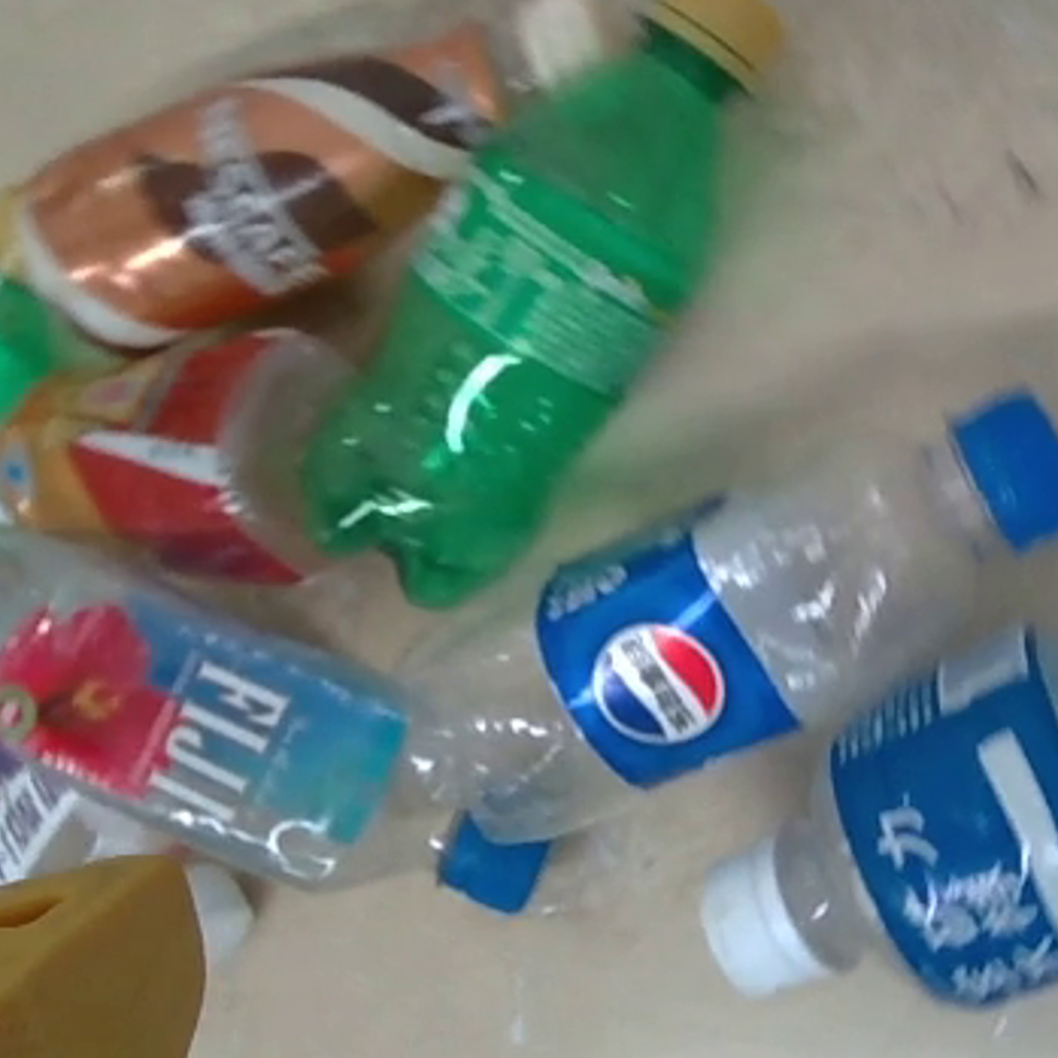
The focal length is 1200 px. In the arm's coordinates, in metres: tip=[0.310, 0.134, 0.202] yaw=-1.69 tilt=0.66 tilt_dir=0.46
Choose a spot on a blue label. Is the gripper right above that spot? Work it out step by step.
Blue label: pixel (1011, 883)
Where the gripper would land: (995, 724)
Offset right in the image: about 0.003 m
Offset up in the image: about -0.027 m
Image right, in the arm's axes = (cos(yaw), sin(yaw)) = (cos(-1.69), sin(-1.69)) = (-0.119, -0.993)
Image up, in the arm's axes = (-sin(yaw), cos(yaw)) = (0.993, -0.119)
Move = offset right * image right + offset up * image up = 0.003 * (-0.119, -0.993) + (-0.027) * (0.993, -0.119) = (-0.027, 0.000) m
Goal = tip + move = (0.310, 0.134) + (-0.027, 0.000) = (0.283, 0.134) m
Length of the move = sqrt((-0.027)^2 + 0.000^2) = 0.027 m
Lined up (within 0.02 m)? 0.027 >= 0.02, so no
